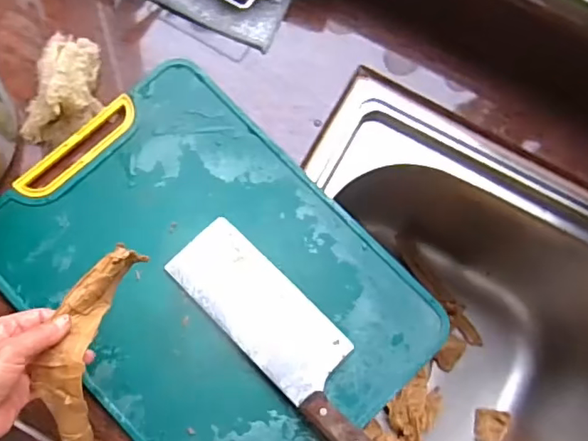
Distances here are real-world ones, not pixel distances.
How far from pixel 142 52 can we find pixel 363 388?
43.1cm

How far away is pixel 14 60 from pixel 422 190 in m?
0.55

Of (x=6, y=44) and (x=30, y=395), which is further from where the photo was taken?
(x=6, y=44)

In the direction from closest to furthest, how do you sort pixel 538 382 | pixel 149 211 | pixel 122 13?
1. pixel 149 211
2. pixel 122 13
3. pixel 538 382

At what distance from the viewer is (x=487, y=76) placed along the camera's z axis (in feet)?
2.58

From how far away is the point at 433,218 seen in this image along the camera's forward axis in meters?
0.81

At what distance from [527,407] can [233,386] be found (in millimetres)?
442

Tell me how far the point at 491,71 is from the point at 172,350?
1.825 ft

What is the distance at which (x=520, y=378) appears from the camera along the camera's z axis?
0.74 metres

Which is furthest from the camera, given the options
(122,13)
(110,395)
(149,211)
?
(122,13)

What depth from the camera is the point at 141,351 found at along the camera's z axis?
48.5cm

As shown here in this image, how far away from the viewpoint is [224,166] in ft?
1.84

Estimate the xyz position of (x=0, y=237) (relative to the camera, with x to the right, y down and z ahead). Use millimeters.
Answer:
(-285, 15, 496)

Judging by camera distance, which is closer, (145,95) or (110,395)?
(110,395)

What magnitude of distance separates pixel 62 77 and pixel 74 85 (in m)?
0.01

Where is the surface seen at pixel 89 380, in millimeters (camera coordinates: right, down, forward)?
(-189, 147, 468)

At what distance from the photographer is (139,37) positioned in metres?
0.63

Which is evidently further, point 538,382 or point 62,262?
point 538,382

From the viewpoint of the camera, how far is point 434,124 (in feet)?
2.08

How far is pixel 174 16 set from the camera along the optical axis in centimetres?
64.1

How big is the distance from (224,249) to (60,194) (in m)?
0.17

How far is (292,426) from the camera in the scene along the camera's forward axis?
1.588 feet

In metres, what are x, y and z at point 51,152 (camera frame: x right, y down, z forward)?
(-0.247, -0.069, 0.539)
